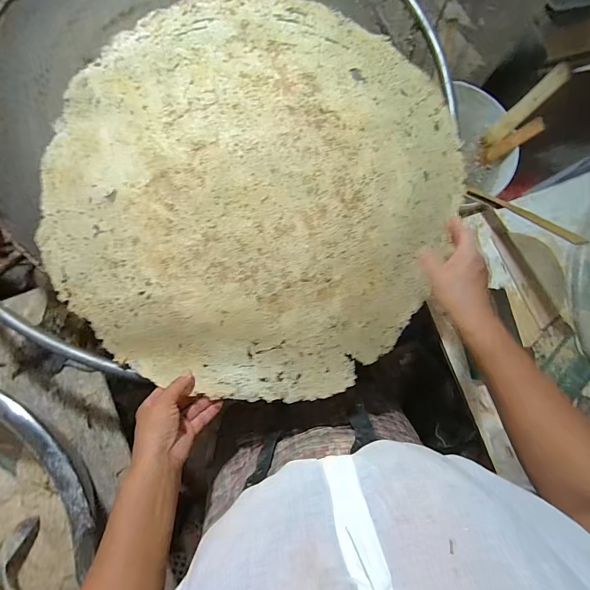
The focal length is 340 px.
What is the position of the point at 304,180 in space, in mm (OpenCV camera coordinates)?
(15, -171, 507)

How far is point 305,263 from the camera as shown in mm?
496

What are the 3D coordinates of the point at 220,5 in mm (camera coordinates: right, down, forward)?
(-114, -448, 519)

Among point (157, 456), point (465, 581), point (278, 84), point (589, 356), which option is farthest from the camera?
point (589, 356)

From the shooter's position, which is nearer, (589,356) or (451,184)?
(451,184)

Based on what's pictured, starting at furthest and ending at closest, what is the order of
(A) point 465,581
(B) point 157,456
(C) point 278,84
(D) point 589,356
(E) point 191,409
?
(D) point 589,356
(C) point 278,84
(E) point 191,409
(B) point 157,456
(A) point 465,581

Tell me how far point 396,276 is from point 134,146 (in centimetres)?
42.8

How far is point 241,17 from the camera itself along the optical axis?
20.61 inches

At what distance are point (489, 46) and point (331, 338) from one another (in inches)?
31.83

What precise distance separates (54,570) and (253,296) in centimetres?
57.8

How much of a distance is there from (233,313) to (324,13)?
495 millimetres

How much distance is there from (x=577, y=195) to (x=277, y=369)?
74.5 centimetres

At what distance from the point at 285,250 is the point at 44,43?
459 millimetres

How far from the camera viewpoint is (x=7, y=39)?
49.4cm

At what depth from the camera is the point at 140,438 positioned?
15.23 inches

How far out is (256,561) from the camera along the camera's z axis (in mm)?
217

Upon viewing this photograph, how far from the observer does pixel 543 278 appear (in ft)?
2.277

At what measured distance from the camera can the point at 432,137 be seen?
20.86 inches

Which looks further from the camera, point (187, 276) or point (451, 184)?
point (451, 184)

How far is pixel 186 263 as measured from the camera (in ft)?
1.587

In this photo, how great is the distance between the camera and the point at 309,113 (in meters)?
0.517

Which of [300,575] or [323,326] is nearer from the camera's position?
[300,575]

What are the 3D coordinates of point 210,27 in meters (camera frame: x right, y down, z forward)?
(-0.128, -0.409, 0.517)
